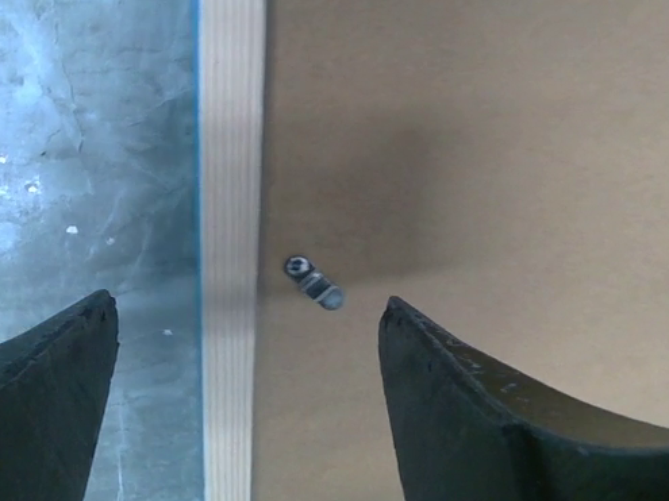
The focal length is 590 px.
(1) What's the distance to pixel (362, 280) from the camera position in m?
Solution: 0.187 m
(2) distance camera pixel (330, 331)
[m]
Solution: 0.193 m
(3) How far away from the viewer does pixel (281, 380) sit in m?
Solution: 0.197 m
(4) What depth would a depth sensor at the camera report for pixel (519, 207) in m?
Solution: 0.189 m
